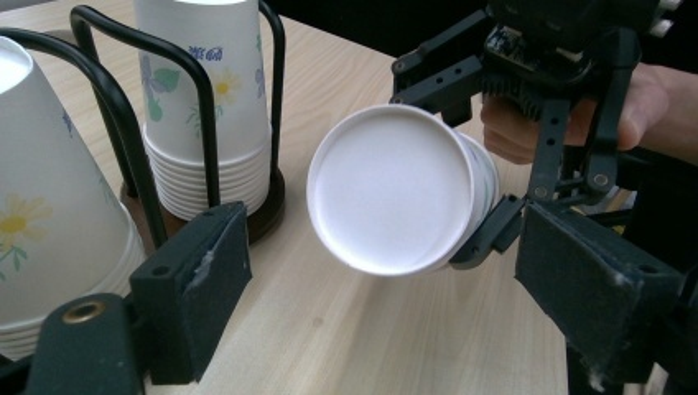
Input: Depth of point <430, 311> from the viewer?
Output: About 231 mm.
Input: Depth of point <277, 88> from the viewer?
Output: About 217 mm.
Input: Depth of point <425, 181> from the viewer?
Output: About 106 mm.
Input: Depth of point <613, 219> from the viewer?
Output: About 1305 mm.
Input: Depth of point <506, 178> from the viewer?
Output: About 355 mm.
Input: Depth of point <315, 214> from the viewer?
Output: About 117 mm.
